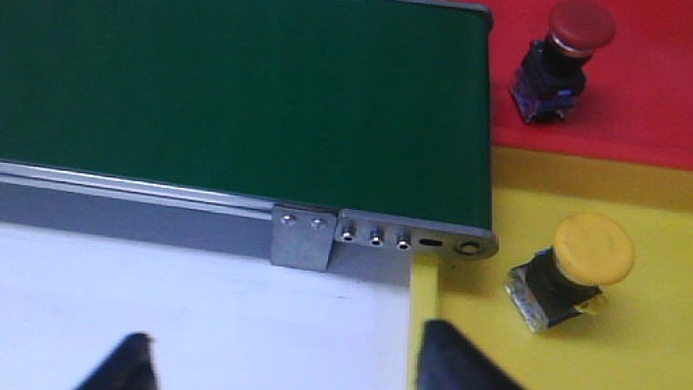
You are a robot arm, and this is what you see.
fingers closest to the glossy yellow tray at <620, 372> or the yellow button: The yellow button
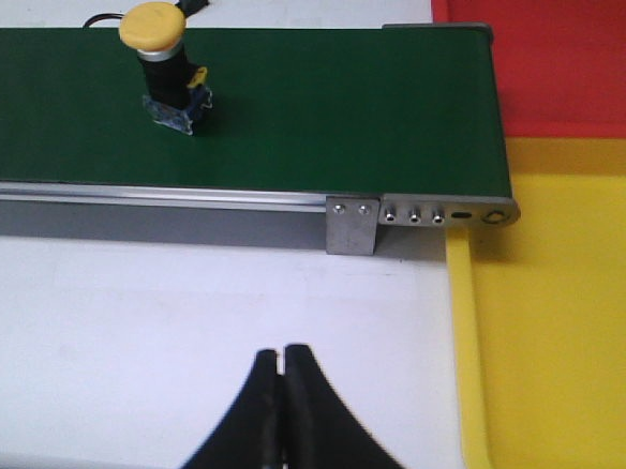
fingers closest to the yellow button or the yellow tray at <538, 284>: The yellow button
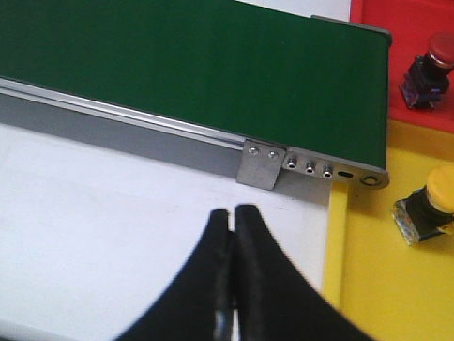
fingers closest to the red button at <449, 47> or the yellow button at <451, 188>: The yellow button
